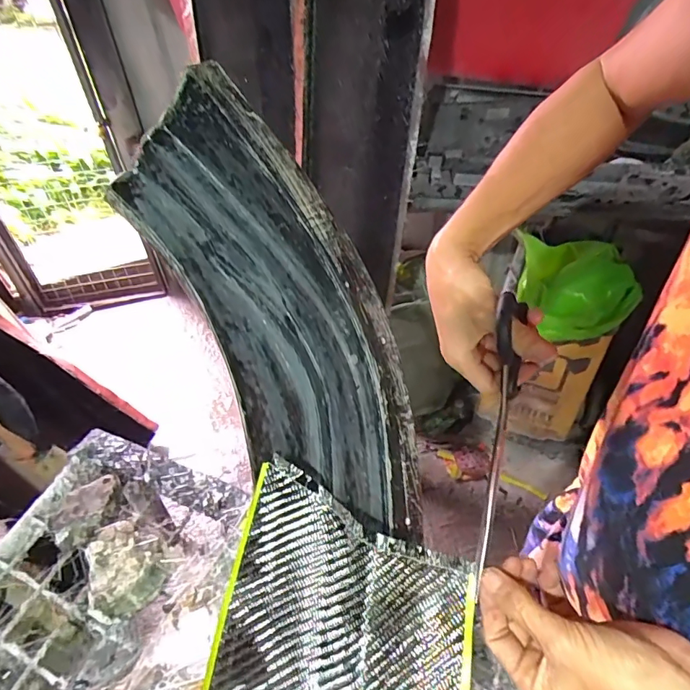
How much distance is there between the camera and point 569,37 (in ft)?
3.520

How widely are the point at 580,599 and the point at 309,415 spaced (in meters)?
0.269

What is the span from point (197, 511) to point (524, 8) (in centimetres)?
116.2

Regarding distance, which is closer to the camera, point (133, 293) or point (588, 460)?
point (588, 460)

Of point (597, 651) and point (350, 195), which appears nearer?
point (597, 651)

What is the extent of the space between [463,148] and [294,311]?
0.848m

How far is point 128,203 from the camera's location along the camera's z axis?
0.427 meters

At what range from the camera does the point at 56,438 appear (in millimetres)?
1443

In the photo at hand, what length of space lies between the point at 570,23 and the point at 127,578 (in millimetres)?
1341

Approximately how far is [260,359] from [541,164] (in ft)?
0.963

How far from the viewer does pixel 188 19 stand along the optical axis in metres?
1.133

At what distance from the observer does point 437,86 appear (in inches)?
45.03

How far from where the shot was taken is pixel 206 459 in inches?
63.88

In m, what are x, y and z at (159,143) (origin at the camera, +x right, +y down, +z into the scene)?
(-0.163, -0.176, 0.407)

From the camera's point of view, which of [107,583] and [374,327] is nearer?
[374,327]

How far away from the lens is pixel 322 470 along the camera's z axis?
1.303ft

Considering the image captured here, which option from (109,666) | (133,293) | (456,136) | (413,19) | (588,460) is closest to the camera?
(588,460)

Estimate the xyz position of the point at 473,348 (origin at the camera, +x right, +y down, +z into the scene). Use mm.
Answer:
(106, 3, 384)

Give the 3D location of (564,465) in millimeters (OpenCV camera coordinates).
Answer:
(706, 389, 1495)

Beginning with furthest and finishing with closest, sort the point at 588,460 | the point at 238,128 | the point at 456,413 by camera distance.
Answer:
the point at 456,413
the point at 588,460
the point at 238,128

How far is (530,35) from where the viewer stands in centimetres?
105.0

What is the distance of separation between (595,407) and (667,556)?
1317 mm

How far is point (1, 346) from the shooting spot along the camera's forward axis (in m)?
1.251
